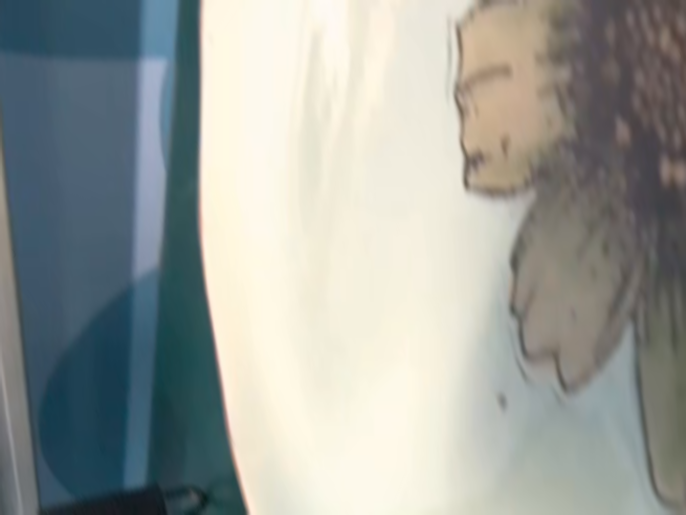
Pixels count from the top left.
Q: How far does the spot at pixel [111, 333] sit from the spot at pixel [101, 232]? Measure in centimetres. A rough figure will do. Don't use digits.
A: Seven centimetres.
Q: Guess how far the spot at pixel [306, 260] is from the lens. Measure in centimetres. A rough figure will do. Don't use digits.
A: Eighteen centimetres.
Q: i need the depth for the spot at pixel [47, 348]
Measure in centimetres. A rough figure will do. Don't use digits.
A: Forty-three centimetres.
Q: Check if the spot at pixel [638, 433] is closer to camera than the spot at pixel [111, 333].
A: Yes.
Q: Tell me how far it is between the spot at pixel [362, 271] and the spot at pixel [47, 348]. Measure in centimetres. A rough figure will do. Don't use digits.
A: Thirty-one centimetres.
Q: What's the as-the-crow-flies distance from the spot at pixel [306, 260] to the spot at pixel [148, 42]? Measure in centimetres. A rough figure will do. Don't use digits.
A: Nineteen centimetres.
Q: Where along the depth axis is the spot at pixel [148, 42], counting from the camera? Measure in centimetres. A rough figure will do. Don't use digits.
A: Thirty-four centimetres.
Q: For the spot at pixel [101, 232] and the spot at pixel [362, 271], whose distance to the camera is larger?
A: The spot at pixel [101, 232].
